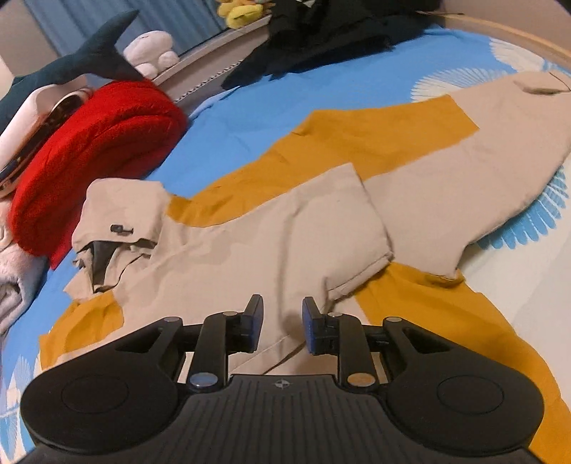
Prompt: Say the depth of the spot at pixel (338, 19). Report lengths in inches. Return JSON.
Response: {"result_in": 20.3}

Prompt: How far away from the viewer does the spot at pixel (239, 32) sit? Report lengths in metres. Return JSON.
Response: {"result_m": 0.828}

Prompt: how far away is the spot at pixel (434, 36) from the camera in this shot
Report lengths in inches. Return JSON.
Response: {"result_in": 18.3}

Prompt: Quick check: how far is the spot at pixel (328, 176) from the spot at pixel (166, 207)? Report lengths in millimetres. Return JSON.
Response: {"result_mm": 226}

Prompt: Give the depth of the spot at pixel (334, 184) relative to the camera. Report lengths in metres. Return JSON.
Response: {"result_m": 0.252}

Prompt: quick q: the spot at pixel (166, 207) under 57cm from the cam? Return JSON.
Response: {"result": true}

